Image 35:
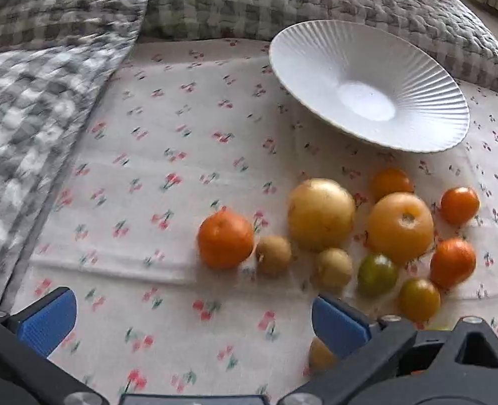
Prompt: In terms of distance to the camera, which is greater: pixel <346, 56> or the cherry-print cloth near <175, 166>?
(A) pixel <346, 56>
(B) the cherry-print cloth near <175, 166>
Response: (A)

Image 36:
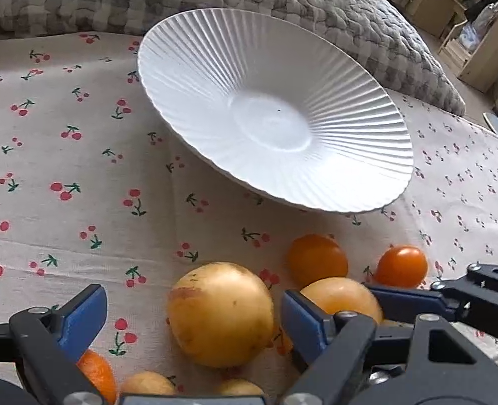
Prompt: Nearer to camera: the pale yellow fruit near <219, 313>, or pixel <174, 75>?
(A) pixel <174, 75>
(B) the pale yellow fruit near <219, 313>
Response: (B)

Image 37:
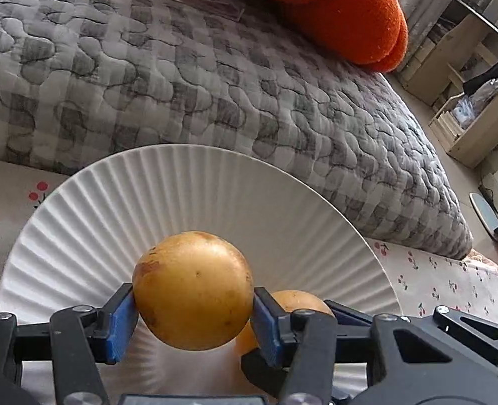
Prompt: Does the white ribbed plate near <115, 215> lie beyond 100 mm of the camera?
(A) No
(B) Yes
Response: (B)

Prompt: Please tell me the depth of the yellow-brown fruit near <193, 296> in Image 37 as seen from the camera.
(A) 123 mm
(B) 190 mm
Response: (A)

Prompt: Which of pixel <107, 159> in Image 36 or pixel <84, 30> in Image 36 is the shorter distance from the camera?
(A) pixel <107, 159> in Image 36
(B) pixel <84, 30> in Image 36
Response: (A)

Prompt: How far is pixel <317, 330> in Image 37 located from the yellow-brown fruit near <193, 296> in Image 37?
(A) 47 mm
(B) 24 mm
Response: (A)

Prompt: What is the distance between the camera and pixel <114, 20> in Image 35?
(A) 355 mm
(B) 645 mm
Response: (A)

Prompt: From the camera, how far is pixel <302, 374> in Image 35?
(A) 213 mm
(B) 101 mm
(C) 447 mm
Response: (A)

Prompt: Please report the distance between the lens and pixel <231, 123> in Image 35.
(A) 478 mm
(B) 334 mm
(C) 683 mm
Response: (B)

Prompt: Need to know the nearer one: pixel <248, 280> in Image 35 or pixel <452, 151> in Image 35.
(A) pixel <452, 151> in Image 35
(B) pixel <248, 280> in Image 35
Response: (B)

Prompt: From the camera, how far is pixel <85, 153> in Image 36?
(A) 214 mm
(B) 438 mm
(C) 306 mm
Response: (A)

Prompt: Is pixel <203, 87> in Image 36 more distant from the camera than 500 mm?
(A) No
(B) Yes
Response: (A)

